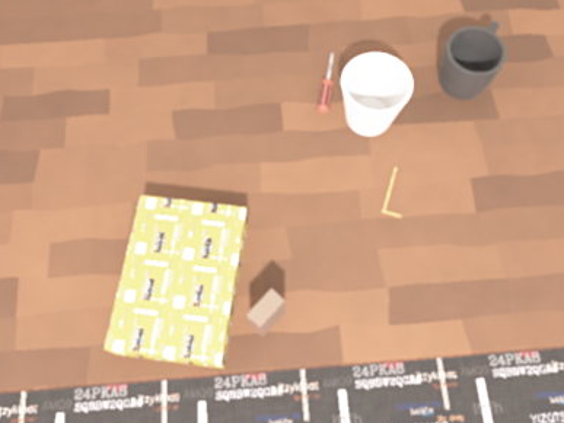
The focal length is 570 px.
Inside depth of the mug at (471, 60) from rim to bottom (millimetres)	67
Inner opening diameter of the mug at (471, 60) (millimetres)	70
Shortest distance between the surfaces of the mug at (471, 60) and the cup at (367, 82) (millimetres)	67
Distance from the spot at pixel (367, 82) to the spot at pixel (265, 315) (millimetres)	357
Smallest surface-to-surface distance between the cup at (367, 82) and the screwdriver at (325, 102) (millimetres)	23
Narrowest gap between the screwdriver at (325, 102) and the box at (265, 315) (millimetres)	274
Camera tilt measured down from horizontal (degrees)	69
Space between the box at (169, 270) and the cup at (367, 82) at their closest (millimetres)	187
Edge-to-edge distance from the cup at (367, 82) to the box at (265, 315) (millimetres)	251
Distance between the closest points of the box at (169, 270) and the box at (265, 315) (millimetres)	22
